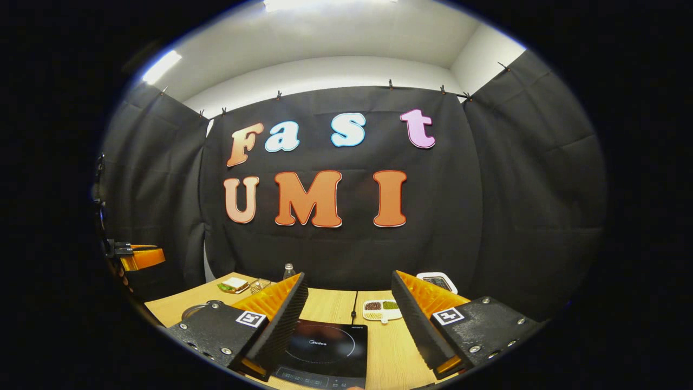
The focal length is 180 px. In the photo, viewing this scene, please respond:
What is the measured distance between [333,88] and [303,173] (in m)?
0.661

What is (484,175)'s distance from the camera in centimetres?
76.1

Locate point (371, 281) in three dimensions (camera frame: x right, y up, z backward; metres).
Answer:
(0.121, -0.486, -0.802)

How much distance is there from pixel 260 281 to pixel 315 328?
360 mm

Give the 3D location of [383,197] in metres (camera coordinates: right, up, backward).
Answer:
(0.170, 0.009, -0.824)

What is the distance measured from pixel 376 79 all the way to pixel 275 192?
1.061 m

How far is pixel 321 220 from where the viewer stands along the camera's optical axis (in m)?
0.838

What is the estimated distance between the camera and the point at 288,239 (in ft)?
2.777

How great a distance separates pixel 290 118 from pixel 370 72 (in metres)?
0.699

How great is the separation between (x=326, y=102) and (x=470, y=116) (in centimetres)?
94.8

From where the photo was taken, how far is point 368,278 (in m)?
0.804

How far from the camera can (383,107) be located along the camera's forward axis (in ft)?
2.799

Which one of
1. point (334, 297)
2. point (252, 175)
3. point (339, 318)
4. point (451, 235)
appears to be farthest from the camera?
point (252, 175)

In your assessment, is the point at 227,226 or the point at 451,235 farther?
the point at 227,226

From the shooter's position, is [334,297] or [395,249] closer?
[334,297]

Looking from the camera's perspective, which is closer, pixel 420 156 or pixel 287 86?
pixel 420 156

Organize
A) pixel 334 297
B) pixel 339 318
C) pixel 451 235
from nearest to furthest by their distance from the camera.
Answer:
pixel 339 318 → pixel 334 297 → pixel 451 235

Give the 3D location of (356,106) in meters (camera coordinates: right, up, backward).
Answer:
(0.049, 0.601, -0.864)

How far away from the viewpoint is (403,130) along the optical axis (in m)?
0.835

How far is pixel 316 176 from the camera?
85.1cm

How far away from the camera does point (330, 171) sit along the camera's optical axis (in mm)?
846

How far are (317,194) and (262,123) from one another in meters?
0.653

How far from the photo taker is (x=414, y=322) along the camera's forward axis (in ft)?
0.244
